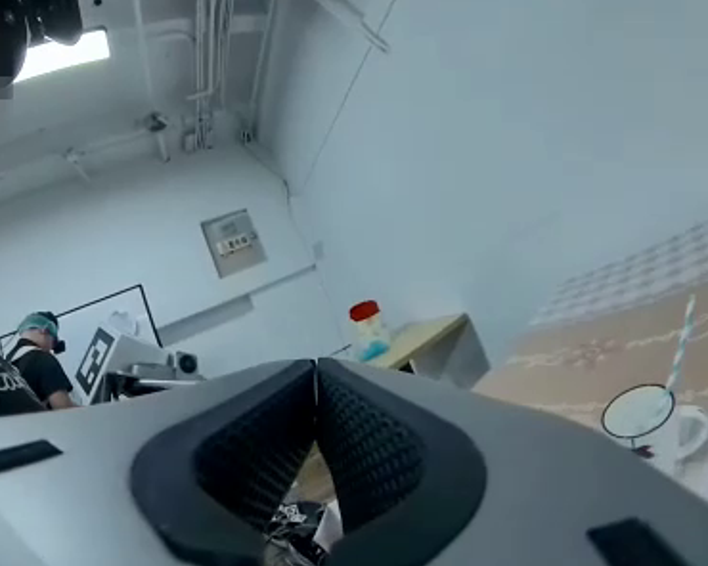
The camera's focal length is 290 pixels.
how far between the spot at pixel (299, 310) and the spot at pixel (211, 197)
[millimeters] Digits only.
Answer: 1253
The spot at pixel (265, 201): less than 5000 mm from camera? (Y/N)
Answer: Y.
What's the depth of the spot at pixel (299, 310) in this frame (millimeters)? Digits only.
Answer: 2469
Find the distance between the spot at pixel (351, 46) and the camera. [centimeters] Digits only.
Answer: 117.9
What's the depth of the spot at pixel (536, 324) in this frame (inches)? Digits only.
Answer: 31.9
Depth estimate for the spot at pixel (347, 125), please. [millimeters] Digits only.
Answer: 1506
